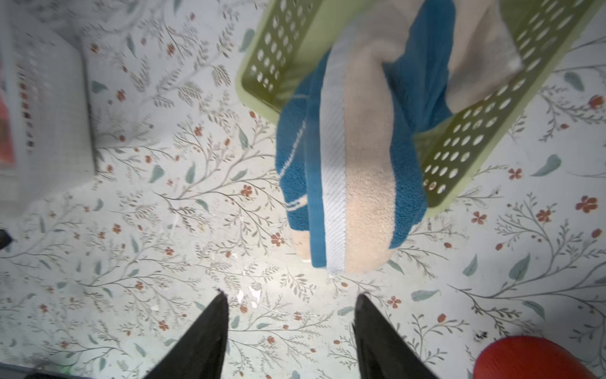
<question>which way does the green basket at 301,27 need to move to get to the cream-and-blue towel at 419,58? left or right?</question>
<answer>right</answer>
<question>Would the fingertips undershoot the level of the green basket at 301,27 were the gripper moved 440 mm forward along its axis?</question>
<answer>no</answer>
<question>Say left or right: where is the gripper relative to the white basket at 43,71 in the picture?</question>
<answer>right</answer>
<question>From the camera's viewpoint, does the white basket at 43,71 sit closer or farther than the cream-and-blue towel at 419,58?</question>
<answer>farther</answer>
